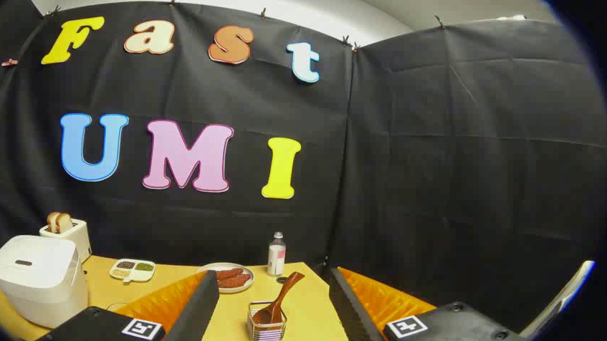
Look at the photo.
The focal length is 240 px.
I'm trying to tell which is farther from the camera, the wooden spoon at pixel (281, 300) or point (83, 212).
Point (83, 212).
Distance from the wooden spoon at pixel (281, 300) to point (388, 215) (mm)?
727mm.
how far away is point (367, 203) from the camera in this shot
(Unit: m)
1.104m.
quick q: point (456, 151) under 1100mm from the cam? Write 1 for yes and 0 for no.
1
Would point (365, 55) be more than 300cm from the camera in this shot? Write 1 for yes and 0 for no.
0
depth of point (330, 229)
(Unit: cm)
120.9cm.
